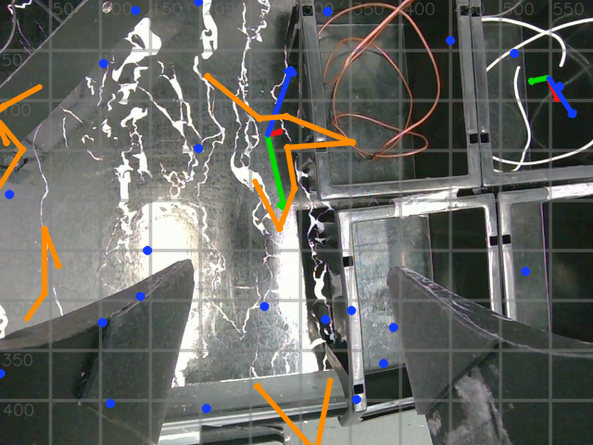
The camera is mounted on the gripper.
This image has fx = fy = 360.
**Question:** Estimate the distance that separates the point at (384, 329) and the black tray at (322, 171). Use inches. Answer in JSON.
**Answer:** {"value_in": 6.8}

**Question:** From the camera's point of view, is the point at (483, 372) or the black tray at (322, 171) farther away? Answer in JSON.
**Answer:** {"value": "black tray at (322, 171)"}

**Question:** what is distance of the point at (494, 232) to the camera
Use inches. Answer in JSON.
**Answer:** {"value_in": 10.2}

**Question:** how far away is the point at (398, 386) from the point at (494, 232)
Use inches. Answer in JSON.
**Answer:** {"value_in": 6.0}

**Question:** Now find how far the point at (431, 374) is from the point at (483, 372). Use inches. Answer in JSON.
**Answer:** {"value_in": 1.2}

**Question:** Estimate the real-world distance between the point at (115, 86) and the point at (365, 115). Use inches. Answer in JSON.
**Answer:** {"value_in": 8.2}

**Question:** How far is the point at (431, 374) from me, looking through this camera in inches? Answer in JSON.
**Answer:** {"value_in": 4.2}

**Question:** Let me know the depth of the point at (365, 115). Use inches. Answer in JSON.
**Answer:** {"value_in": 12.5}

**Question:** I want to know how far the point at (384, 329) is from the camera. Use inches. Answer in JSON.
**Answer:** {"value_in": 13.0}

